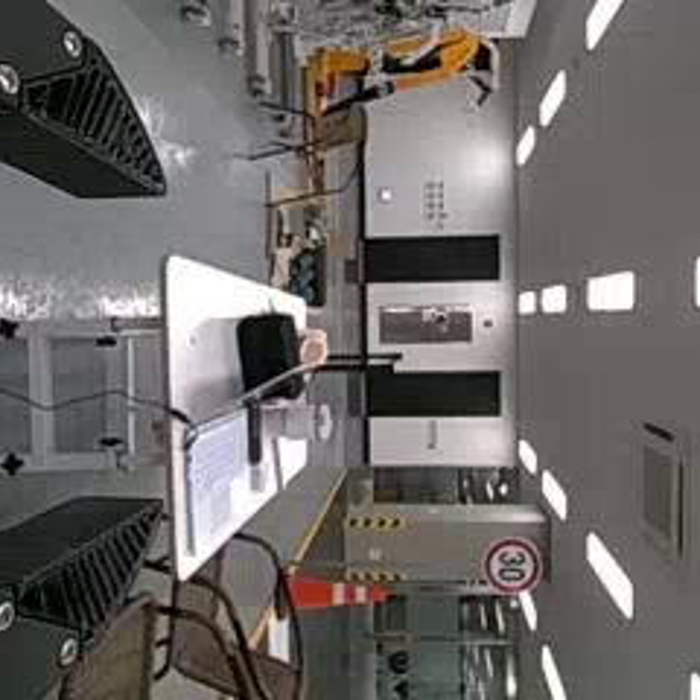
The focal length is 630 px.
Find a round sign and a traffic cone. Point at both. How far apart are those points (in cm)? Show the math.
Round sign: at (511, 561), depth ≈ 478.1 cm
Traffic cone: at (319, 593), depth ≈ 461.2 cm
Offset in the image plane ≈ 145.3 cm
Depth offset = 478.1 − 461.2 = 16.9 cm
Distance = √(offset in the image plane² + depth offset²) = √(145.3² + 16.9²) = 146.3 cm
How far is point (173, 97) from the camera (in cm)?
288.4
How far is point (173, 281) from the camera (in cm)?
116.2
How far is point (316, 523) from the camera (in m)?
6.778
